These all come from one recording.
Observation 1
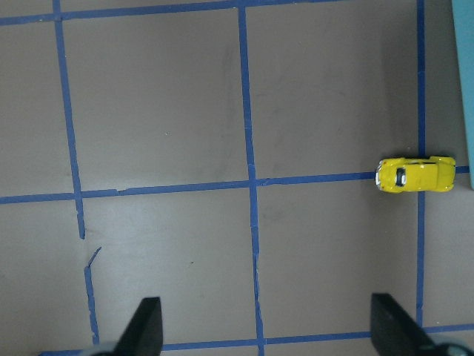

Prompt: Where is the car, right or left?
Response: right

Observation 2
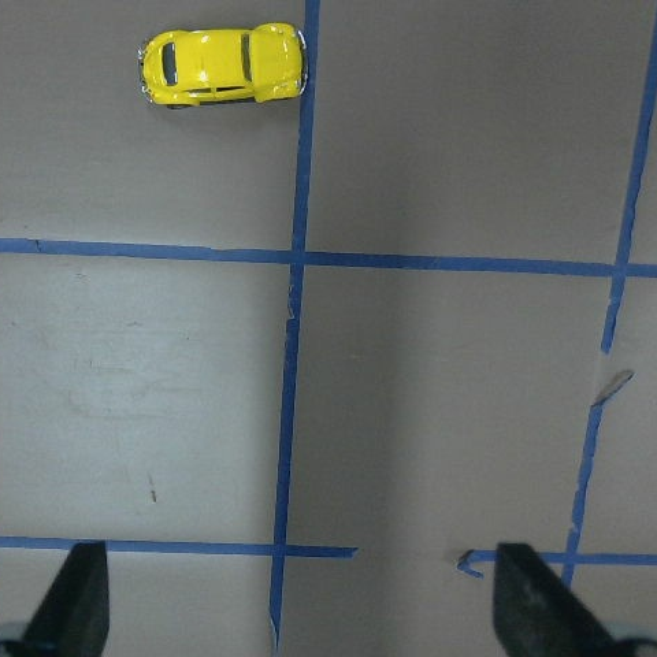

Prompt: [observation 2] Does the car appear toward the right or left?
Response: left

